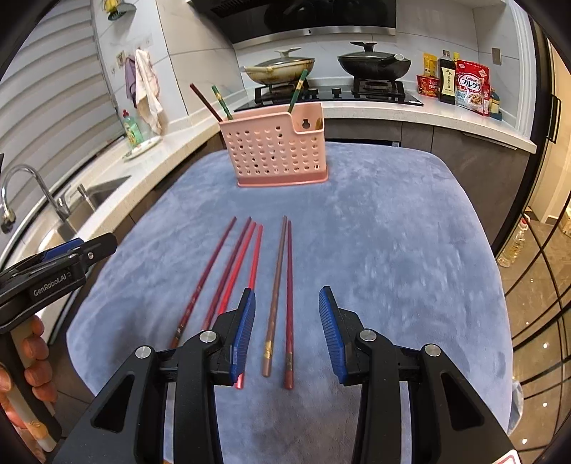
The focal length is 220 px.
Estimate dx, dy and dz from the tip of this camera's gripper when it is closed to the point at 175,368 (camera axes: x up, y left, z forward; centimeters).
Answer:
(-1.1, 4.3, -6.5)

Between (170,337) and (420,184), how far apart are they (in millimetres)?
488

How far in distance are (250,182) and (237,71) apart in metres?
1.095

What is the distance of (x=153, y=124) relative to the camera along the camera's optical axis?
767 millimetres

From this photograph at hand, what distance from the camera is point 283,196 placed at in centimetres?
39.9

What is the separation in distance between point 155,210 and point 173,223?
10.4cm

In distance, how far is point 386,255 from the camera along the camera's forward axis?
0.895 feet

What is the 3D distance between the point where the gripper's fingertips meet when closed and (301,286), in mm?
138

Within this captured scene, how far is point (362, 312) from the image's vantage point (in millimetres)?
227

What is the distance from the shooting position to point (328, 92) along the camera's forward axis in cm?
81.7

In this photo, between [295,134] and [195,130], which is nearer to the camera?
[295,134]

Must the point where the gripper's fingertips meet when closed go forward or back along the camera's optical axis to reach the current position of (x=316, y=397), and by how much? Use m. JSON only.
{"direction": "forward", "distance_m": 0.043}

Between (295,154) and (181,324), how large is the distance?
32.8cm

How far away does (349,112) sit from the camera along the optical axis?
24.16 inches

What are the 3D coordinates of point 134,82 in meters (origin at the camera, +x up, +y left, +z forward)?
(0.683, 0.664, 0.596)

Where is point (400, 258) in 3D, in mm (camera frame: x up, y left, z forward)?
(-25, -150, 265)

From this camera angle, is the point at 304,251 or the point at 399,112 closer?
the point at 304,251

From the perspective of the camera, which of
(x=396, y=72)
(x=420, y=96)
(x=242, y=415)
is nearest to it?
(x=242, y=415)

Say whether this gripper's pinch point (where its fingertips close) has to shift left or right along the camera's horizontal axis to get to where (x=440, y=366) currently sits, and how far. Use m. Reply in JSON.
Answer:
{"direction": "right", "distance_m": 0.053}

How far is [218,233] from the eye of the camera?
1.161ft

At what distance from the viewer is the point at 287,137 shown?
349 millimetres

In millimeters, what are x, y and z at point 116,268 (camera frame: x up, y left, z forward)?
(-57, 337, 339)

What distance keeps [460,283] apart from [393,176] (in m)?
0.253

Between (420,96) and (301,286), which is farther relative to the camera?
(420,96)

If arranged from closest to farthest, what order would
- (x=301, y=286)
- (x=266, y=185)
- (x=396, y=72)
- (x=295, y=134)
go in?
1. (x=301, y=286)
2. (x=295, y=134)
3. (x=266, y=185)
4. (x=396, y=72)

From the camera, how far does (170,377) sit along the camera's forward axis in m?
0.063

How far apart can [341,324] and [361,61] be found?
3.005 feet
